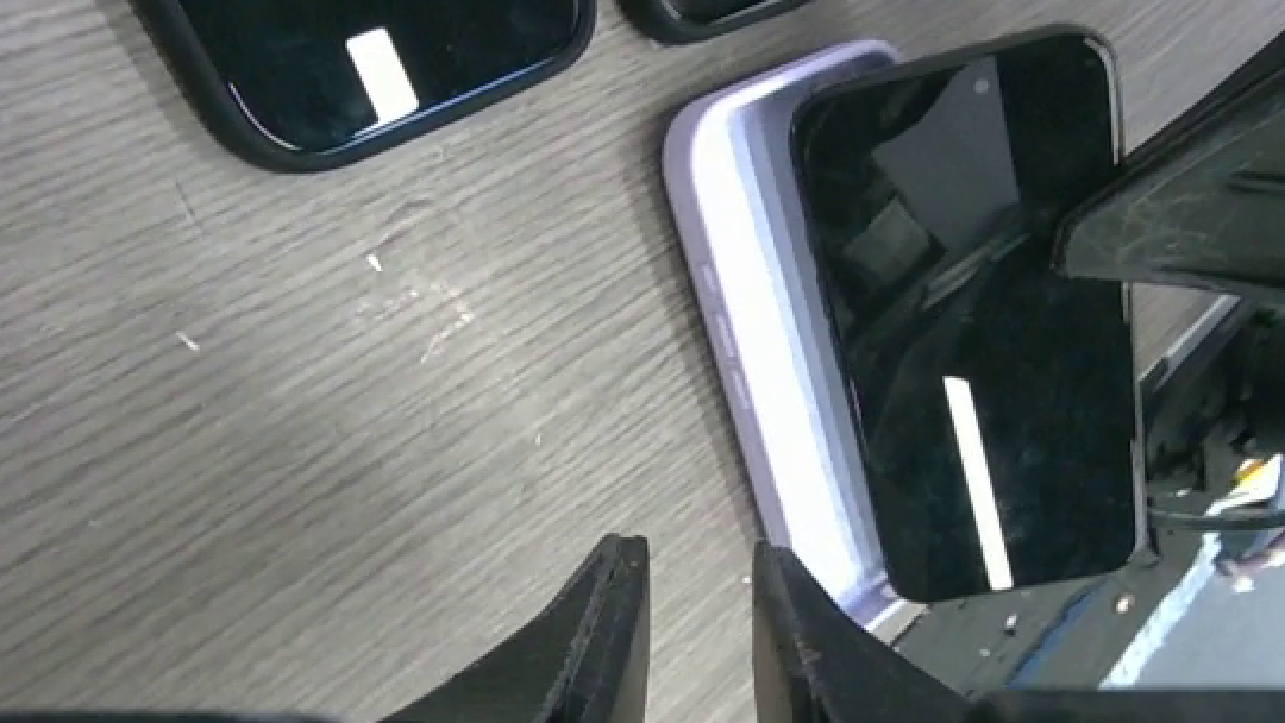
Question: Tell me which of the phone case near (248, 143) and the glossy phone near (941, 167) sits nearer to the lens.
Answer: phone case

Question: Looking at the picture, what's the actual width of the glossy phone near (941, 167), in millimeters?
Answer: 68

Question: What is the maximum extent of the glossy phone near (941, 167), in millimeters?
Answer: 135

